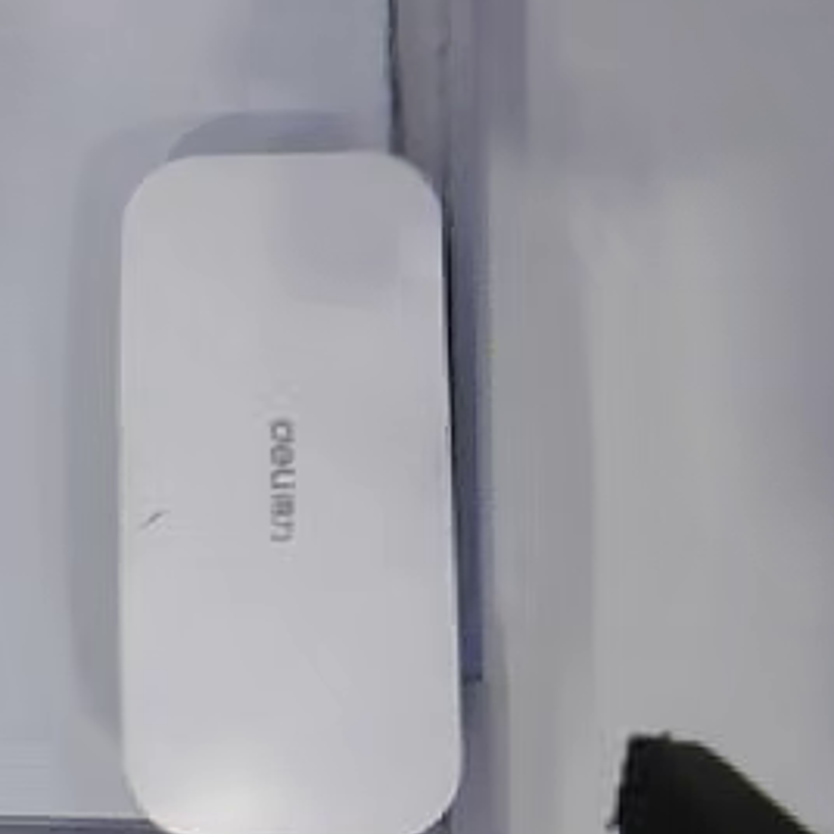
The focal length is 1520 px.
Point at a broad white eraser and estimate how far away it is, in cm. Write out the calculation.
Location: (287, 543)
Edge pixels: (122, 505), (448, 495)
Size in the image = √((448 − 122)² + (505 − 495)²) = 326 px
Real size ≈ 6.0 cm
Distance from the camera = focal length × real size ÷ size in the image = 1520 × 6.0 ÷ 326 = 28.0 cm
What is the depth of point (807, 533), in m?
0.31
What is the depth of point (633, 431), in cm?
31.7
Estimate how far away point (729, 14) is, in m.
0.33
